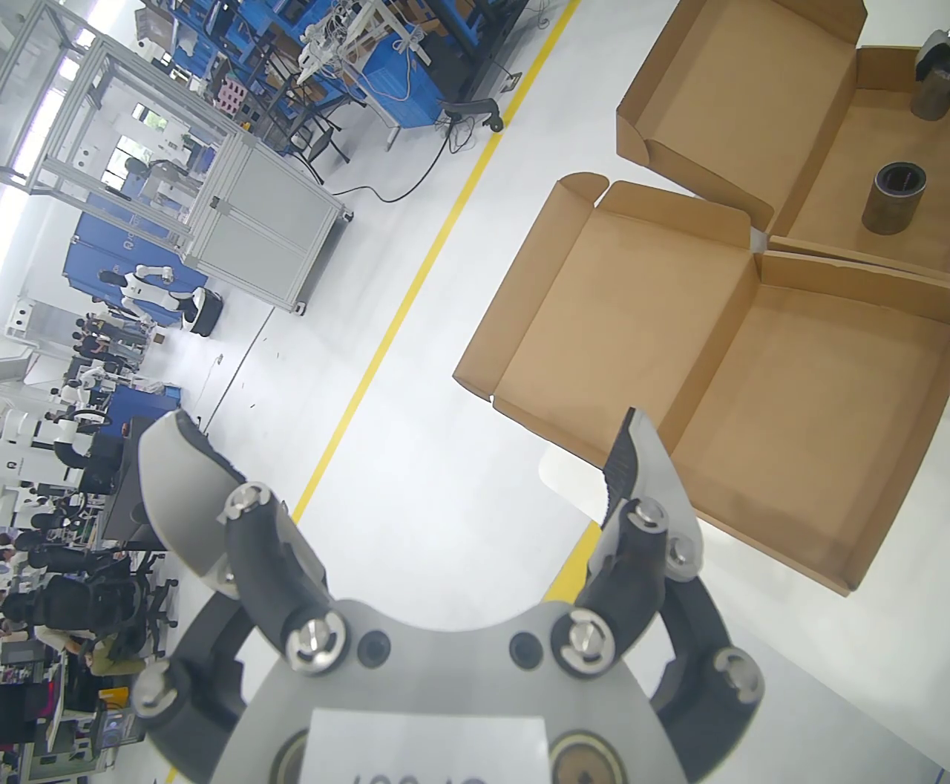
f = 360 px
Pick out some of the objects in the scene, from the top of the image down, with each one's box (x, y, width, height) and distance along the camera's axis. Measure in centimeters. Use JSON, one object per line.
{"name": "blue plastic bin", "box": [361, 33, 82, 95], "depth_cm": 198.9}
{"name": "open cardboard box", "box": [454, 174, 496, 419], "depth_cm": 39.4}
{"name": "white humanoid robot", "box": [98, 265, 125, 71], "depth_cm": 422.6}
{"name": "black office chair", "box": [30, 558, 147, 104], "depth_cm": 294.3}

